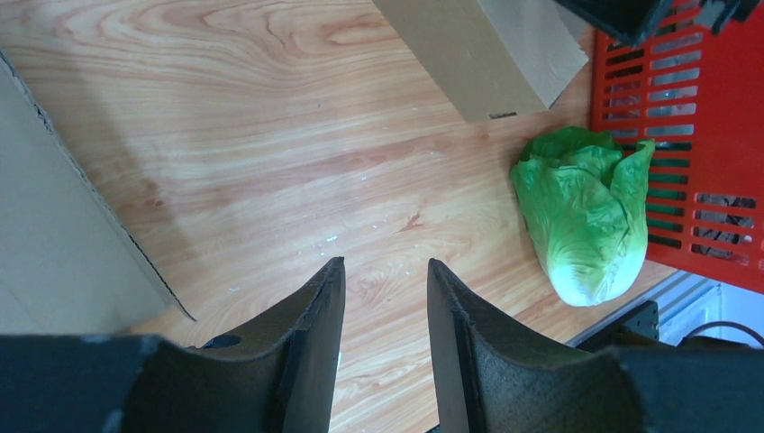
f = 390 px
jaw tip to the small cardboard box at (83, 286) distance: 19.6cm
